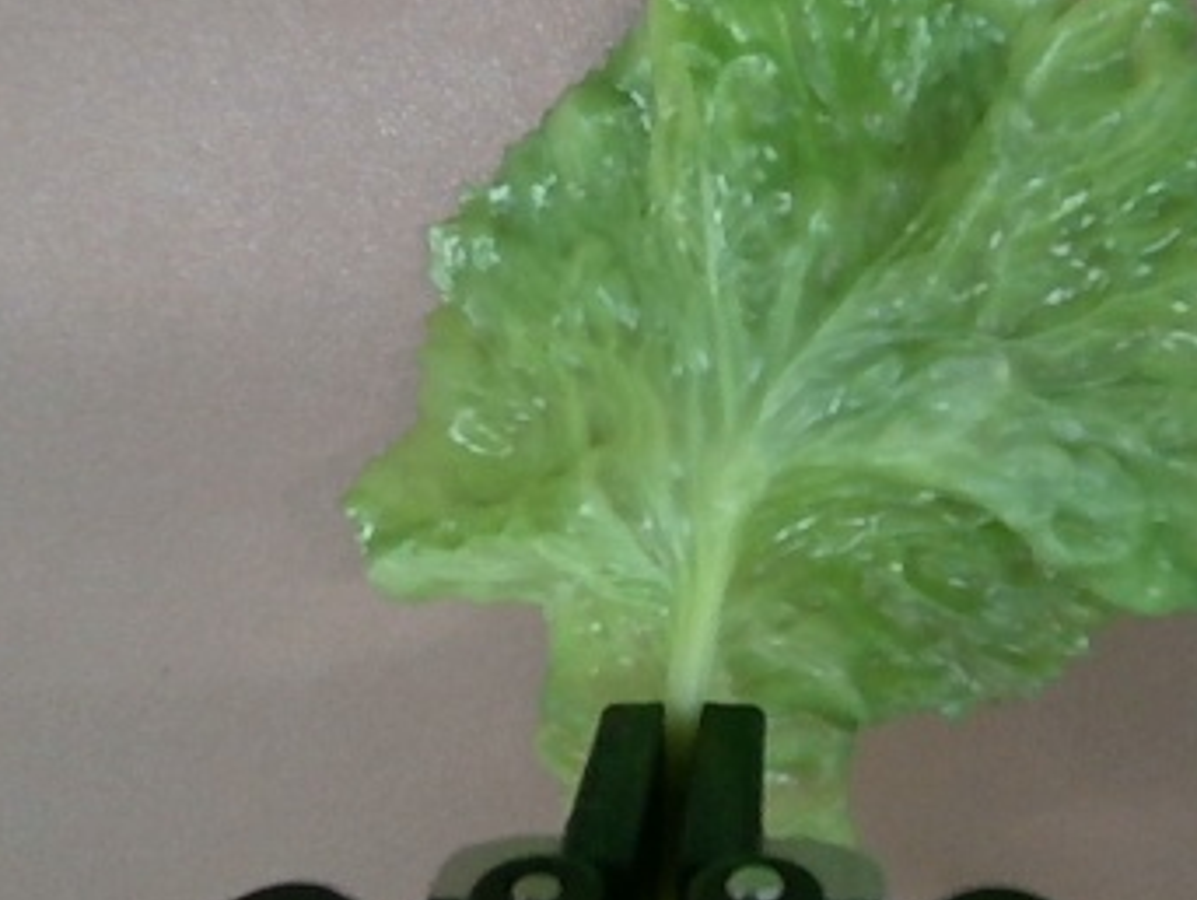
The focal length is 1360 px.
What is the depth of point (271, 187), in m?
0.199
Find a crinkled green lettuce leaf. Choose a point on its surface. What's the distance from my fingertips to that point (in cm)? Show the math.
Where the fingertips would meet: at (678, 836), depth ~ 16.4 cm
Crinkled green lettuce leaf: at (880, 344), depth ~ 17.9 cm
Ahead = object depth - fingertip depth = 17.9 - 16.4 = 1.5 cm
Right of the fingertips ~ 2.6 cm
Down from the fingertips ~ -5.9 cm
Total distance = sqrt(ahead**2 + right**2 + down**2) = sqrt(1.5**2 + 2.6**2 + (-5.9)**2) = 6.6 cm
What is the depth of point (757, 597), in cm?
18.6
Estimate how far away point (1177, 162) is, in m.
0.177
